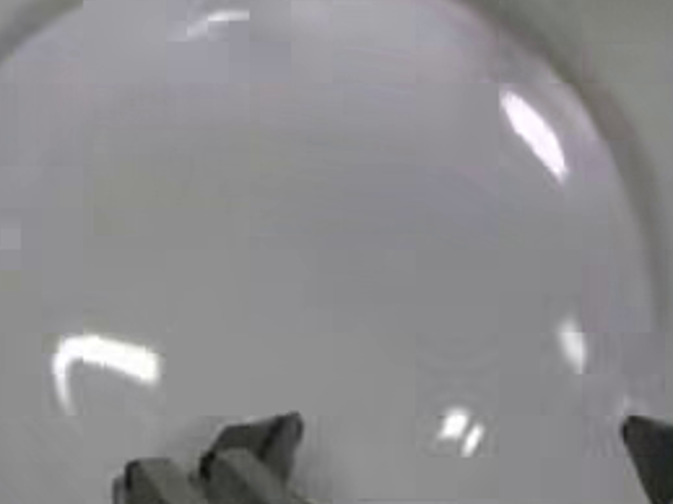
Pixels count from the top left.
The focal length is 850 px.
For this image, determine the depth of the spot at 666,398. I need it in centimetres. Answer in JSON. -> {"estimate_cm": 39.1}
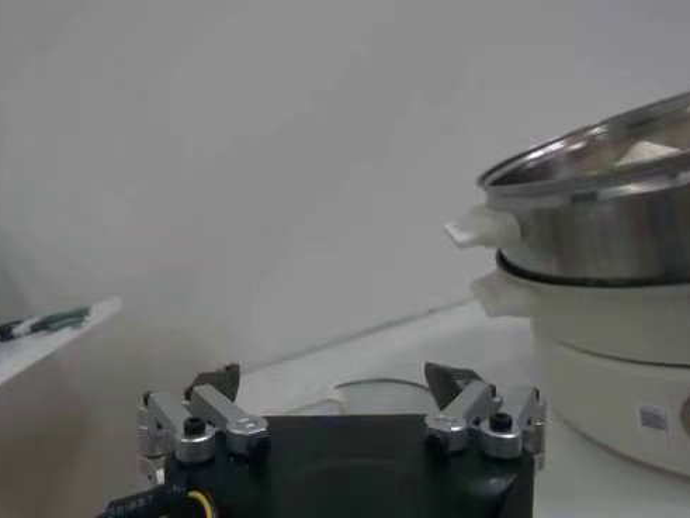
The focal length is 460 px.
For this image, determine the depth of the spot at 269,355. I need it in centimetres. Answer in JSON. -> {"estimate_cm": 78.1}
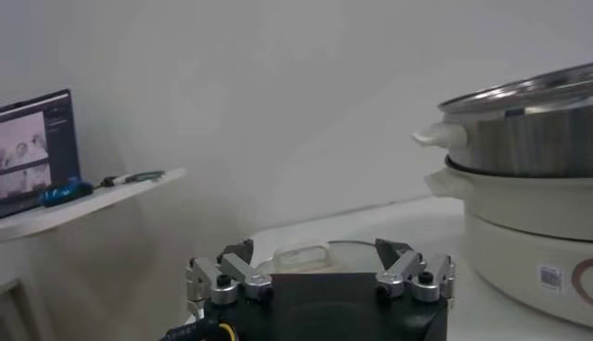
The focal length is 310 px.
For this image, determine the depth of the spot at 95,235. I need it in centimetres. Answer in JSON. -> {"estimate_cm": 87.1}
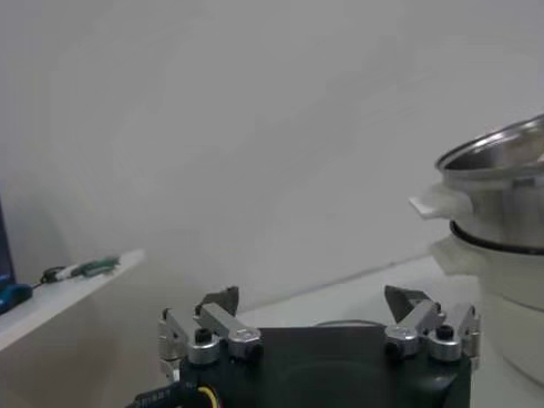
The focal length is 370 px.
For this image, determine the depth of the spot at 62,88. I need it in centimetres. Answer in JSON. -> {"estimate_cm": 76.2}
